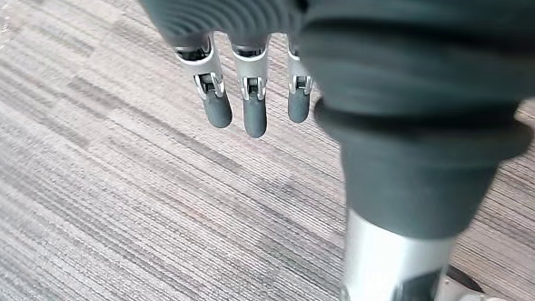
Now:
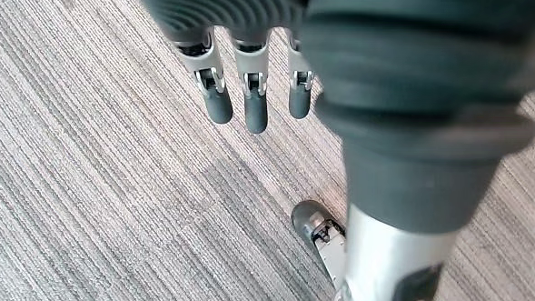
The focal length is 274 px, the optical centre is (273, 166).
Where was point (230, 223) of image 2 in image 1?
[300, 281]
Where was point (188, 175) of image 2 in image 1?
[243, 250]
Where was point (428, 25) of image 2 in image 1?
on the gripper
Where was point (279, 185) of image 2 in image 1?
[331, 227]
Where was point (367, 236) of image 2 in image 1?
on the gripper
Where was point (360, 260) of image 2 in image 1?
on the gripper
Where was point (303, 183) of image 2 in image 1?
hidden
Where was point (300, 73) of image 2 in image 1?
on the gripper
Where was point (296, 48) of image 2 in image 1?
on the gripper
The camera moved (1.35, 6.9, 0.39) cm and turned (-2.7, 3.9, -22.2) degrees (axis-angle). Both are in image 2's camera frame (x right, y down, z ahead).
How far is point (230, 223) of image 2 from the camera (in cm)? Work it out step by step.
Same point in image 1: (300, 281)
Lens distortion: small
Corrected for the turn = (300, 281) rotated by (2.7, -3.9, 22.2) degrees = (239, 265)
Parallax in y = 265 - 223 = 42 px
Pixels from centre = 265 - 166 = 99 px
Depth = (focal length * move down - pixels from centre * move ahead) / parallax = (274 * 6.9 - 99 * 0.39) / 42 = (1890.6 - 38.61) / 42 = 1851.99 / 42 = 44.1 cm
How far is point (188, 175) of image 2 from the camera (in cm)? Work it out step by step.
Same point in image 1: (243, 250)
Lens distortion: small
Corrected for the turn = (243, 250) rotated by (2.7, -3.9, 22.2) degrees = (198, 216)
Parallax in y = 216 - 175 = 41 px
Pixels from centre = 216 - 166 = 50 px
Depth = (focal length * move down - pixels from centre * move ahead) / parallax = (274 * 6.9 - 50 * 0.39) / 41 = (1890.6 - 19.5) / 41 = 1871.1 / 41 = 45.6 cm
